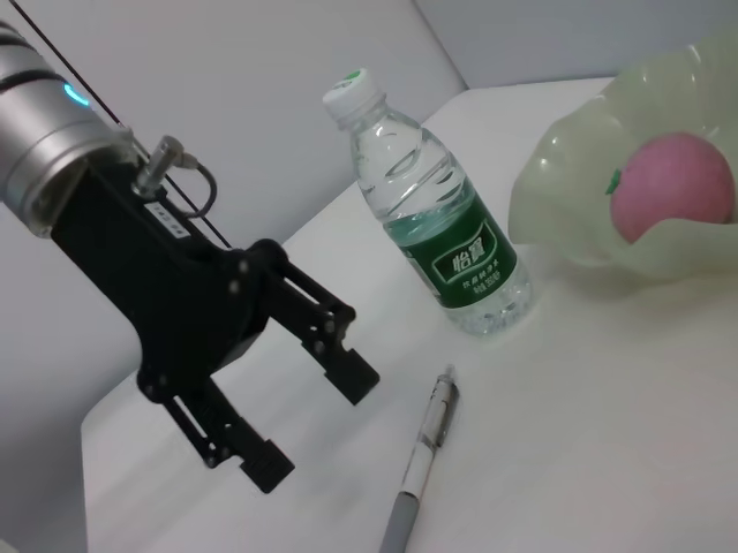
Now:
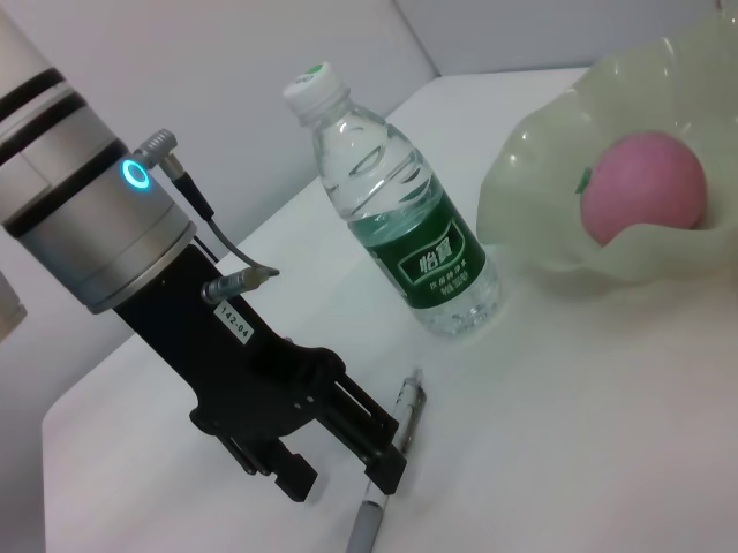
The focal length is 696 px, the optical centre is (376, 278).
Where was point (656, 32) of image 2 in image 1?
[683, 41]
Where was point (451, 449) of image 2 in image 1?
[485, 442]
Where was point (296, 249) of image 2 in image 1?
[329, 256]
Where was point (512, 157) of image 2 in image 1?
[542, 160]
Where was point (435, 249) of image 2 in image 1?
[468, 249]
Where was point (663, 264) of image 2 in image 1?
[693, 260]
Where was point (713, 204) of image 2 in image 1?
out of view
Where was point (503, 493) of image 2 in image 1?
[537, 482]
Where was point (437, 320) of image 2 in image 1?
[469, 320]
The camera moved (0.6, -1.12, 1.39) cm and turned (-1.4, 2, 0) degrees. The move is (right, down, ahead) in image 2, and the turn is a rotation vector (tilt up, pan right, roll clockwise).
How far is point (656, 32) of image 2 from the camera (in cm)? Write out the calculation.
Same point in image 1: (683, 41)
Lens distortion: small
Without the rotation = (683, 41) rotated by (1.4, -2, 0) degrees = (657, 25)
Parallax in y = 25 - 32 = -7 px, too small to triangulate
Depth: about 53.8 cm
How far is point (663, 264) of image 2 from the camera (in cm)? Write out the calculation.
Same point in image 1: (693, 260)
Lens distortion: small
Without the rotation = (693, 260) rotated by (1.4, -2, 0) degrees = (664, 243)
Parallax in y = 243 - 264 = -21 px
Pixels from centre = 243 - 278 = -35 px
Depth = (focal length * move down - pixels from centre * move ahead) / parallax = (696 * (-1.12) - (-35) * 1.39) / (-21) = (-779.52 - (-48.65)) / (-21) = -730.87 / (-21) = 34.8 cm
